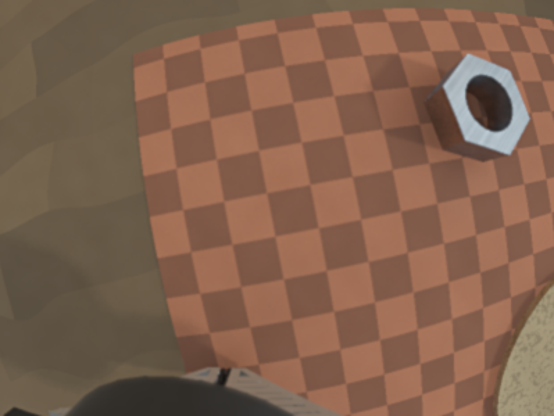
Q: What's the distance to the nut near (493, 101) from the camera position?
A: 0.10 metres
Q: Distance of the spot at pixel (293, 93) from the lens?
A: 0.11 metres
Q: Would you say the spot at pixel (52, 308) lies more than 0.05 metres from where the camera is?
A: Yes
